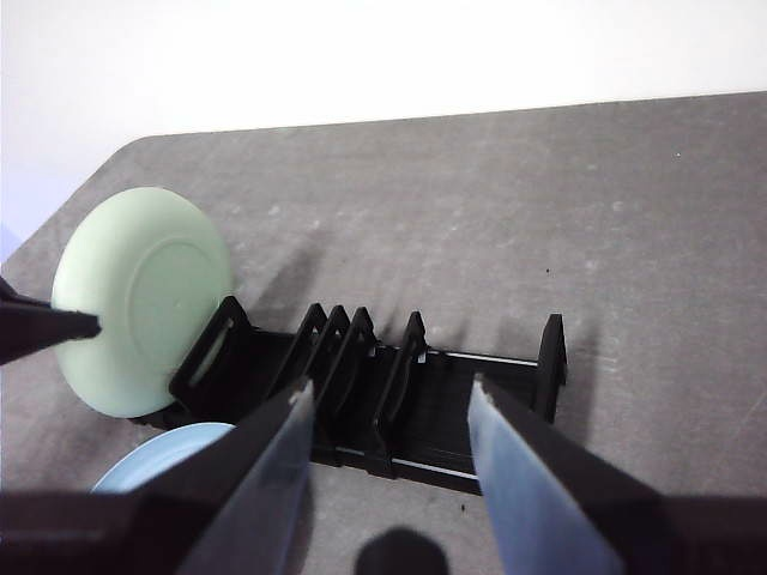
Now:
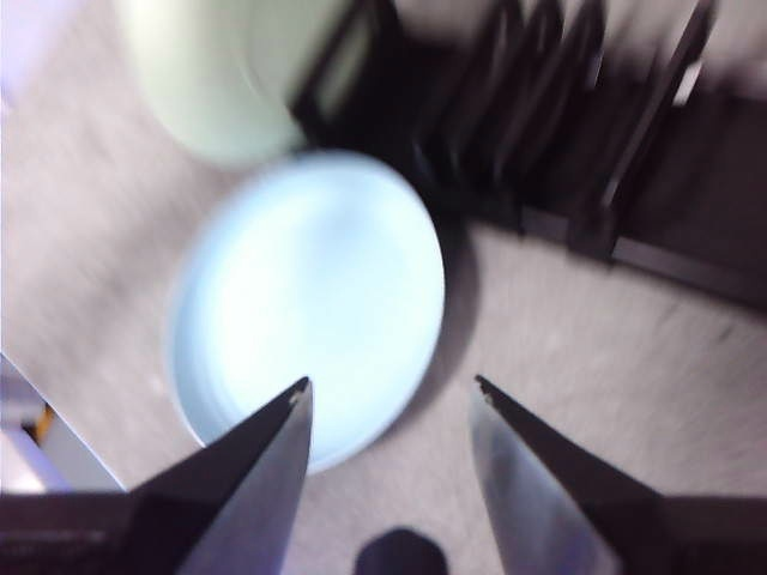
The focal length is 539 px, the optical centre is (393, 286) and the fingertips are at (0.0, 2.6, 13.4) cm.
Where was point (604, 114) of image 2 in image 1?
[381, 373]
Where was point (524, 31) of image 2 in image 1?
[327, 324]
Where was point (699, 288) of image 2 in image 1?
[443, 485]
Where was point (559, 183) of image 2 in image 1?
[358, 425]
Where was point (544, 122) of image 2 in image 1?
[344, 381]
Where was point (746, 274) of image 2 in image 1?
[464, 470]
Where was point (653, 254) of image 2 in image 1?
[416, 467]
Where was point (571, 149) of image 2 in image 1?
[364, 399]
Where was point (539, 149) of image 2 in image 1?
[343, 401]
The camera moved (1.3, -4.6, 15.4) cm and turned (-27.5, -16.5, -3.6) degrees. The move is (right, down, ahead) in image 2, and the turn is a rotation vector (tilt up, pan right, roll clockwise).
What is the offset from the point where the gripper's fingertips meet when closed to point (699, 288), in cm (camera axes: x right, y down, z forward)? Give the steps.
Match in image 1: (443, 485)
Lens distortion: small
Corrected for the turn = (443, 485) rotated by (27.5, 16.5, 3.6) degrees = (599, 228)
Disparity in x = 599 − 699 = -100 px
Pixels from centre = 599 − 393 = 206 px
Depth = (focal length × move right − pixels from centre × move ahead) / disparity = (539 × 1.3 − 206 × 15.4) / (-100) = (700.7 − 3172.4) / (-100) = -2471.7 / (-100) = 24.7 cm
Right of the camera = (x − centre x) × depth / focal length = (699 − 393) × 24.7 / 539 = 14.0 cm
Down from the camera = (y − centre y) × depth / focal length = (288 − 286) × 24.7 / 539 = 0.1 cm
From the fingertips = (right, down, depth) − fingertips = (14.0, 0.1, 24.7) − (0.0, 2.6, 13.4) = (14.0, -2.5, 11.3) cm
Between the fingers? no
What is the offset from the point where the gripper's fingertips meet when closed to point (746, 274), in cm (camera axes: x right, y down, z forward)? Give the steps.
Match in image 1: (464, 470)
Lens distortion: small
Corrected for the turn = (464, 470) rotated by (27.5, 16.5, 3.6) degrees = (624, 216)
Disparity in x = 624 − 746 = -122 px
Pixels from centre = 624 − 393 = 231 px
Depth = (focal length × move right − pixels from centre × move ahead) / disparity = (539 × 1.3 − 231 × 15.4) / (-122) = (700.7 − 3557.4) / (-122) = -2856.7 / (-122) = 23.4 cm
Right of the camera = (x − centre x) × depth / focal length = (746 − 393) × 23.4 / 539 = 15.3 cm
Down from the camera = (y − centre y) × depth / focal length = (274 − 286) × 23.4 / 539 = -0.5 cm
From the fingertips = (right, down, depth) − fingertips = (15.3, -0.5, 23.4) − (0.0, 2.6, 13.4) = (15.3, -3.1, 10.0) cm
Between the fingers? no
